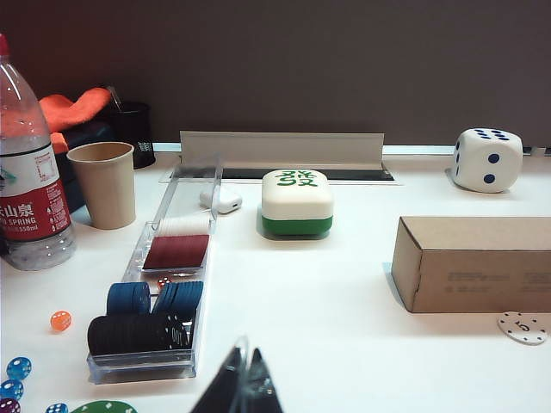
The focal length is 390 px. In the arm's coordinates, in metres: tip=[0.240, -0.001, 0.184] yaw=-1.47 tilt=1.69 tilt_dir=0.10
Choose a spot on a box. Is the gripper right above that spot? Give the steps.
Box: pixel (473, 262)
Where the gripper would land: below the image
Offset right in the image ≈ 0.168 m
Offset up in the image ≈ 0.221 m
Image right, in the arm's axes = (cos(yaw), sin(yaw)) = (cos(-1.47), sin(-1.47)) = (0.101, -0.995)
Image up, in the arm's axes = (-sin(yaw), cos(yaw)) = (0.995, 0.101)
Move = offset right × image right + offset up × image up = 0.168 × (0.101, -0.995) + 0.221 × (0.995, 0.101) = (0.237, -0.145) m
Goal = tip + move = (0.240, -0.001) + (0.237, -0.145) = (0.477, -0.146) m
Distance to move = √(0.237² + (-0.145)²) = 0.278 m
Lined up (within 0.02 m)? 0.278 ≥ 0.02, so no
